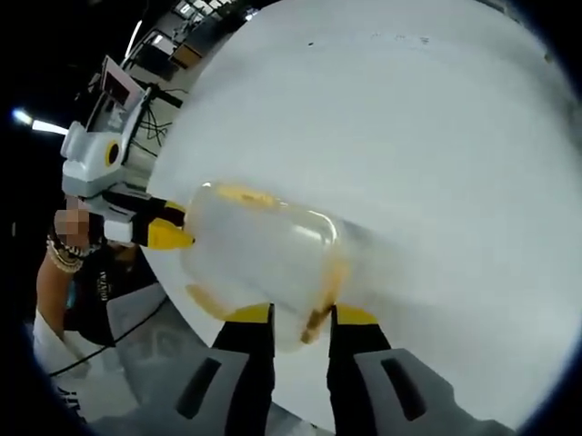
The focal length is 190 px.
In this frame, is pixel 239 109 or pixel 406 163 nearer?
pixel 406 163

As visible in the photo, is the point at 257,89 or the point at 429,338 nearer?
the point at 429,338

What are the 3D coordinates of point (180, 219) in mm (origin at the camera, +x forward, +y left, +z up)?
(205, 145, 2)

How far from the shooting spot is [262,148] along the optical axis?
0.255m

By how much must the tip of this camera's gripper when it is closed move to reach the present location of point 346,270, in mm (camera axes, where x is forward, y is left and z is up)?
(51, -35, 7)

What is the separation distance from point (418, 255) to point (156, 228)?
24.3 centimetres

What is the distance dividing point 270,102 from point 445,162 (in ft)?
0.862

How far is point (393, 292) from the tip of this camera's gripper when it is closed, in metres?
0.081

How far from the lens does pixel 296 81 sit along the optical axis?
24.8 cm

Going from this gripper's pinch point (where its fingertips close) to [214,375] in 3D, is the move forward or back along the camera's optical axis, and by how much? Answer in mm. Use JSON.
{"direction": "back", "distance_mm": 84}

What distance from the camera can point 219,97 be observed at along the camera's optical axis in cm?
35.6

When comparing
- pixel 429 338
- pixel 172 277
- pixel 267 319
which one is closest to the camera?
pixel 267 319

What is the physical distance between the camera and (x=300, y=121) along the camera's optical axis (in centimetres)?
23.1

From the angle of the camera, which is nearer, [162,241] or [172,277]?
[162,241]

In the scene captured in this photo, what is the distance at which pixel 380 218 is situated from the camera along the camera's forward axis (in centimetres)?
17.1

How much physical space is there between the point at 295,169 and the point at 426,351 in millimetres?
250

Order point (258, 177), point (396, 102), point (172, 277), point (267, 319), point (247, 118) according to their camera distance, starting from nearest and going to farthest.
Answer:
point (267, 319) → point (396, 102) → point (258, 177) → point (247, 118) → point (172, 277)

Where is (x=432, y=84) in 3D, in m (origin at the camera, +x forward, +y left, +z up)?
(0.150, -0.167, 0.170)

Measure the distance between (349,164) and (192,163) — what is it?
324mm

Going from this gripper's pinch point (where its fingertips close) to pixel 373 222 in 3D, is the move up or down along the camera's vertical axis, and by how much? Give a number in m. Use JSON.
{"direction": "up", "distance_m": 0.054}

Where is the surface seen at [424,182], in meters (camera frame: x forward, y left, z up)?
(0.154, -0.120, 0.037)

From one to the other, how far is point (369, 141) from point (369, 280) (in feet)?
0.469

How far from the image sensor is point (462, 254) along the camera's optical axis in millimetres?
127

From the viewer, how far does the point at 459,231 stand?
13.1 centimetres

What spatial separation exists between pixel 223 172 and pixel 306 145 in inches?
5.86

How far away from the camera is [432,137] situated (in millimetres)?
151

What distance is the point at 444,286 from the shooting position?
132 mm
